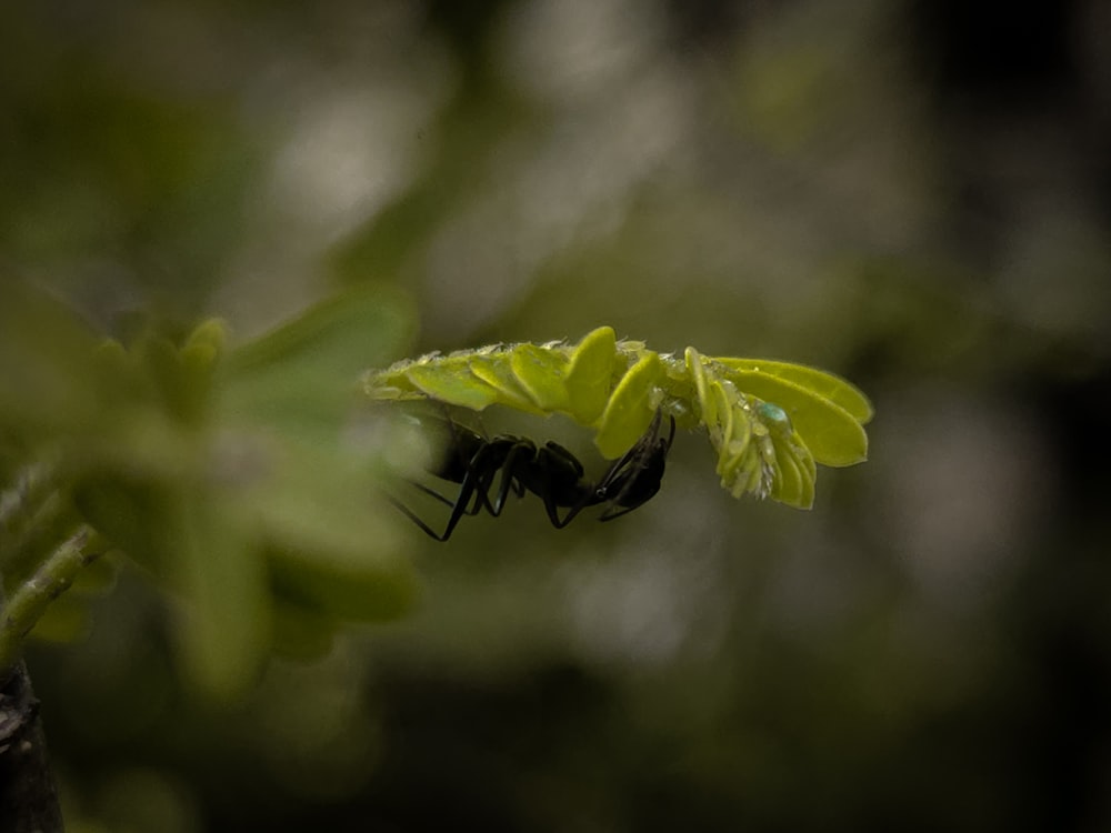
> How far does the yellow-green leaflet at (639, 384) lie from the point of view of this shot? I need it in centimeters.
Approximately 6.2 cm.
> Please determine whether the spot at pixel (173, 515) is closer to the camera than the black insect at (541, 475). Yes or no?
yes
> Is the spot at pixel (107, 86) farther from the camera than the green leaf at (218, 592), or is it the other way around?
That would be the spot at pixel (107, 86).
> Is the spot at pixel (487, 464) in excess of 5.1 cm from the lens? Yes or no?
yes
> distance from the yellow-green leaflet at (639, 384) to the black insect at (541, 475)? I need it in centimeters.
My estimate is 1.4 cm.
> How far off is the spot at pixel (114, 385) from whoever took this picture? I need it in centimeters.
About 5.0 cm from the camera.
